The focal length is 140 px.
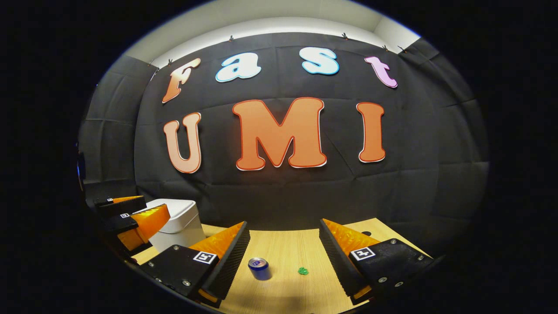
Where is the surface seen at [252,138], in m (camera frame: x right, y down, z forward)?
(-0.155, -0.141, 0.776)

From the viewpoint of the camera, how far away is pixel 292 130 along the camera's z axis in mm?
769

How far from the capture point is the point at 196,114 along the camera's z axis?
0.779 meters

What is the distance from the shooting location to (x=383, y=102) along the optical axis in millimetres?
749

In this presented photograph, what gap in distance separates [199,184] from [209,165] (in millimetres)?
187

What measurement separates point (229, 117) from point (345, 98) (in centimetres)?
74.2

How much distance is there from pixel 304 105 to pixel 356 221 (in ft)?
3.235

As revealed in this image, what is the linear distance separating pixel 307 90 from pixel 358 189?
799mm

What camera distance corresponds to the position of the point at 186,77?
0.755m

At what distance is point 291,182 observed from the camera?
0.813 m

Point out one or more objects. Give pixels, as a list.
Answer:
- bin (178,220)
- can (259,268)
- table (287,249)

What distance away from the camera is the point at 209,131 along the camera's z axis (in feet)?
2.604

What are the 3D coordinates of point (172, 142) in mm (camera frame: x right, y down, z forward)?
(-800, -149, 817)

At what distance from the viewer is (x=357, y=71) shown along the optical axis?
724 mm

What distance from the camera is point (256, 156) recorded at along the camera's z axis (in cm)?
78.8
